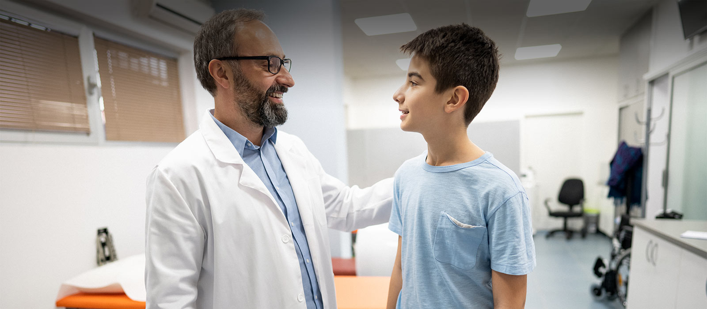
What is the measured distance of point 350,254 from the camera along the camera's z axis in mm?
2535

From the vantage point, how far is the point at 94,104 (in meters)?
2.06

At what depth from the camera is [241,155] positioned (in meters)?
1.06

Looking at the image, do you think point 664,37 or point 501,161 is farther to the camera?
point 664,37

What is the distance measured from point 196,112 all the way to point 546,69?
3867 millimetres

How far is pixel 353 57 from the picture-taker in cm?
265

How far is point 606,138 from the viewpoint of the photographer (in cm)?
486

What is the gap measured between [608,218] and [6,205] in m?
6.09

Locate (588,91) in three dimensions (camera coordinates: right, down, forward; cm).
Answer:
(354, -96, 478)

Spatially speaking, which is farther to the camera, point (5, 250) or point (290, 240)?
point (5, 250)

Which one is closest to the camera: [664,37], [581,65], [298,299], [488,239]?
[488,239]

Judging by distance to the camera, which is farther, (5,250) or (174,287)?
(5,250)

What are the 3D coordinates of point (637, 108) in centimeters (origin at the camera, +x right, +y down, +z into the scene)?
(333, -54, 371)

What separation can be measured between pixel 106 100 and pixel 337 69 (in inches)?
62.4

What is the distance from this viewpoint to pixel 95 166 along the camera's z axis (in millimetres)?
1955

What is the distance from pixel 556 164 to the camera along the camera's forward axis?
200 inches

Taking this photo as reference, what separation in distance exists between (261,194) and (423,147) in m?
0.86

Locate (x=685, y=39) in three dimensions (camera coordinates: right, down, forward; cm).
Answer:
(253, -88, 241)

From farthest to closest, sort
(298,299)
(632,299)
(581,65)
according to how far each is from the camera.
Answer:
(581,65), (632,299), (298,299)

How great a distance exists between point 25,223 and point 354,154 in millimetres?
1741

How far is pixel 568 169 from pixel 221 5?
17.5 ft

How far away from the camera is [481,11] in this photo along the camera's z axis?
4.89ft

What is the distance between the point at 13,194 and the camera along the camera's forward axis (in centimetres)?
156
